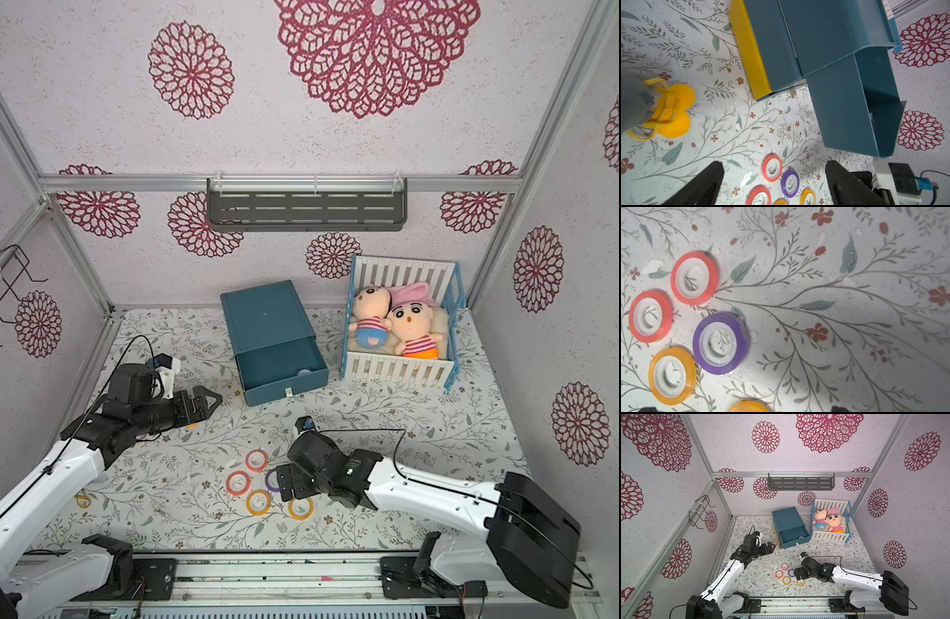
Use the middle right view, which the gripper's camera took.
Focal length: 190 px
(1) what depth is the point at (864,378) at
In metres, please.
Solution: 0.167 metres
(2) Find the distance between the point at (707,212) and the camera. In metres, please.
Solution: 0.192 metres
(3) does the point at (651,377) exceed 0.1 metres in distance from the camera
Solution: yep
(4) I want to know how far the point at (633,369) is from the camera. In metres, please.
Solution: 0.183 metres
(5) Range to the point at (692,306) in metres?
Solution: 0.185 metres
